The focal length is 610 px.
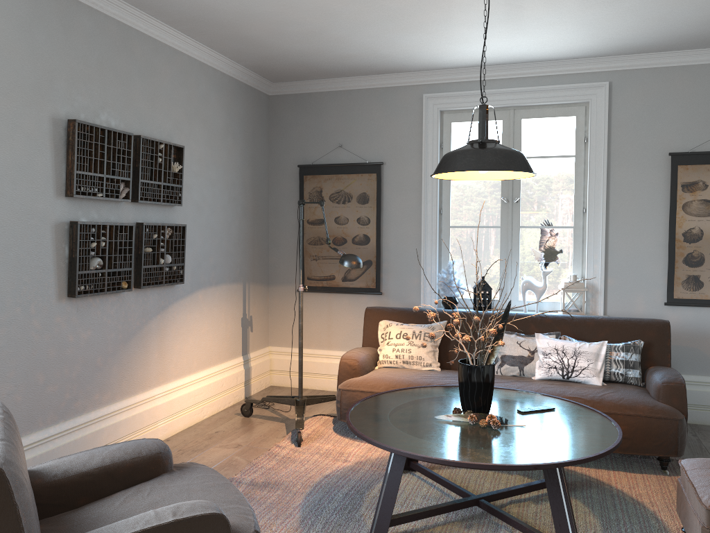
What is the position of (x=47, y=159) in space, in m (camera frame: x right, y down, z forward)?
(-1.60, -0.53, 3.19)

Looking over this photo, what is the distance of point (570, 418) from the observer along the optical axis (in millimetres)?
3015

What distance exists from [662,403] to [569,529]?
144 centimetres

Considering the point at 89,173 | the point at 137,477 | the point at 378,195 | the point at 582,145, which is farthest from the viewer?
the point at 378,195

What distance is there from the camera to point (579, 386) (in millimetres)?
3854

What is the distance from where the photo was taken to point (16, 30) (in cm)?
300

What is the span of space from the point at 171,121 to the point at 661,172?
358 centimetres

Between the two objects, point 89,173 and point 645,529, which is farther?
point 89,173

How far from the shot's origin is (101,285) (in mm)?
3512

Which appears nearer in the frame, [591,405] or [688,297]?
[591,405]

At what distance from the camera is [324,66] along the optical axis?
4.97m

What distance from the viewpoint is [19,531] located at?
157 cm

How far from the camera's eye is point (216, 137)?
476 cm

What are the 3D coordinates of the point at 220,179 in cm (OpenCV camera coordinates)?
(-105, -65, 483)

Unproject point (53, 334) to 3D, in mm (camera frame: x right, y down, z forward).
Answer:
(-1595, 383, 3256)

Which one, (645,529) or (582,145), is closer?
(645,529)

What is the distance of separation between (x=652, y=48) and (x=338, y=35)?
227 centimetres

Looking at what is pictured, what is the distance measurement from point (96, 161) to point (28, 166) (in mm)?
423

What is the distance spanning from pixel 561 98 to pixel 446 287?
1741 mm

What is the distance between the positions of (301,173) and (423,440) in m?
3.30

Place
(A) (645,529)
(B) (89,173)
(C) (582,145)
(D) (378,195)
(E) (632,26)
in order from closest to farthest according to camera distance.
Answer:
(A) (645,529)
(B) (89,173)
(E) (632,26)
(C) (582,145)
(D) (378,195)

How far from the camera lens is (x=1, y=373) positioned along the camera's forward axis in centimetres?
295

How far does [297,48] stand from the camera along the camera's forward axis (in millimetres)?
4495
